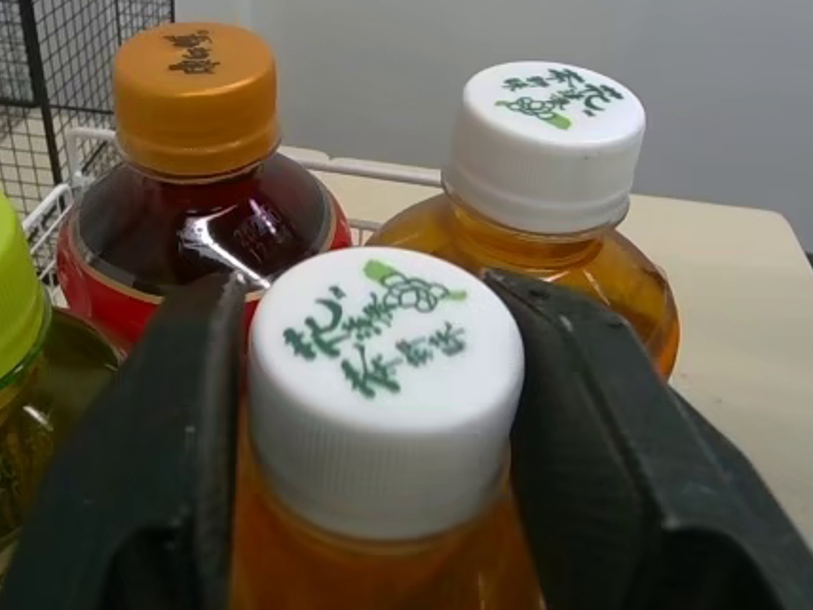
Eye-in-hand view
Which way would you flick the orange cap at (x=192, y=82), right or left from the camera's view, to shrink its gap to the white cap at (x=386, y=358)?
right

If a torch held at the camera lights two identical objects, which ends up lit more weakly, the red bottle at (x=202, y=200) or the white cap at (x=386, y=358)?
the red bottle

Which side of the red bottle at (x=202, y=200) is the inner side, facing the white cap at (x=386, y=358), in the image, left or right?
right

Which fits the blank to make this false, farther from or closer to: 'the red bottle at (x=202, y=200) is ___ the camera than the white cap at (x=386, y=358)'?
closer to

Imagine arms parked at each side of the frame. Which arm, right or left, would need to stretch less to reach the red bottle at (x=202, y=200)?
left

